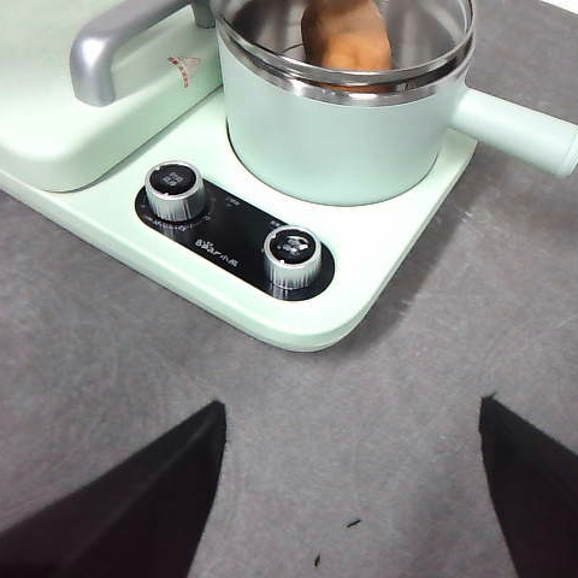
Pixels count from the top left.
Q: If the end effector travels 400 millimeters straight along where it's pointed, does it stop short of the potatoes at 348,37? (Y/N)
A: N
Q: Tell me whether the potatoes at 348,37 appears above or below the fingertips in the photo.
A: above
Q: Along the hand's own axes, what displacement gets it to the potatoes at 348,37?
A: 2 millimeters to the left, 93 millimeters up and 251 millimeters forward
